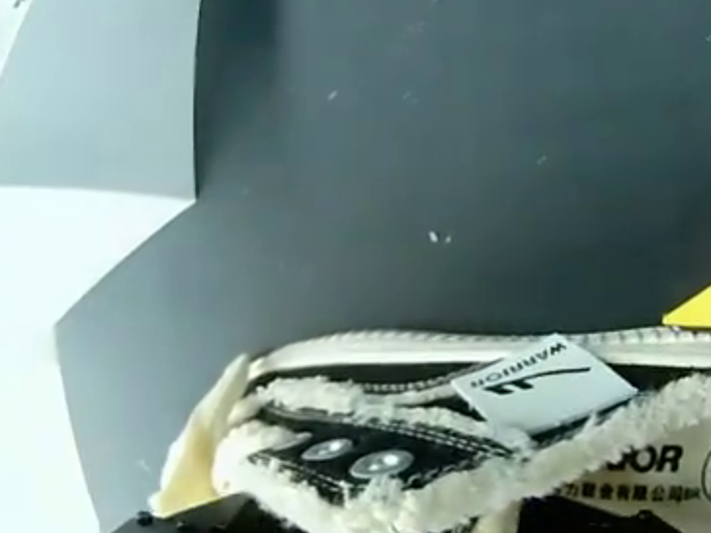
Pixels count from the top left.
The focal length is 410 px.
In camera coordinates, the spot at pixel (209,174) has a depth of 23.9 cm.
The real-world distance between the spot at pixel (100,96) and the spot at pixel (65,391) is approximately 41.5 cm.
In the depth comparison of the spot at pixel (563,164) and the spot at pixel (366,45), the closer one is the spot at pixel (563,164).
